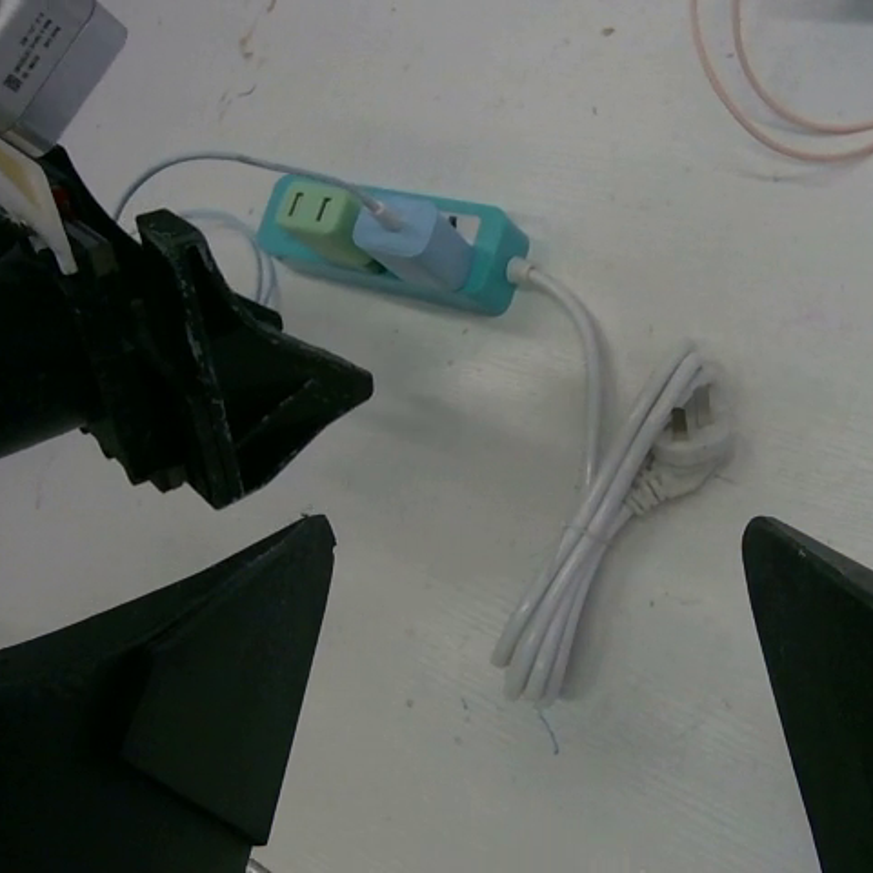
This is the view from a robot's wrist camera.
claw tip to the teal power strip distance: 0.240 m
